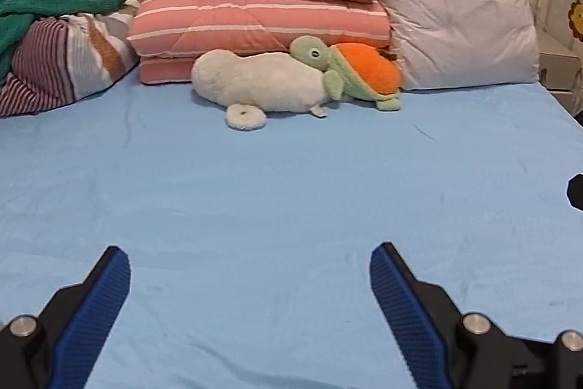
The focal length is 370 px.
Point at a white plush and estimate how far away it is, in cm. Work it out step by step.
Location: (248, 87)
Edges: (193, 87), (340, 95)
Span in the image = sqrt((340 - 193)^2 + (95 - 87)^2) = 147 px
Actual span: about 30.5 cm
Depth = focal length * actual span / span in the image = 370 * 30.5 / 147 = 76.8 cm
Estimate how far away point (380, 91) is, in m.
0.733
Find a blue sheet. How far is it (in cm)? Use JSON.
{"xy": [251, 316], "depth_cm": 41.9}
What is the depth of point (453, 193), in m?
0.549
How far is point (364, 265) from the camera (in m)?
0.464
